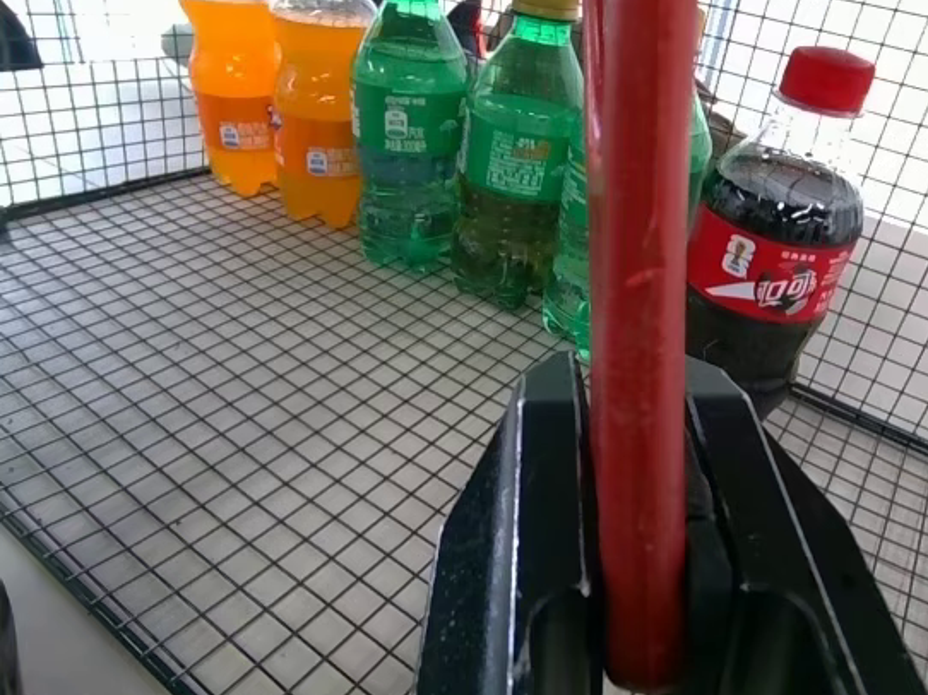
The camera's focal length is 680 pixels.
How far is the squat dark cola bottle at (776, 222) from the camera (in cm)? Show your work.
Actual size: about 5.9 cm
Opposite edges: (702, 190), (850, 255)
Size in pixels = sqrt((850 - 702)^2 + (255 - 190)^2) = 162 px
Depth = focal length * actual size / size in pixels = 680 * 5.9 / 162 = 24.8 cm
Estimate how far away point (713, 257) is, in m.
0.255
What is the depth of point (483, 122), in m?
0.312
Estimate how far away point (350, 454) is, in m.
0.257
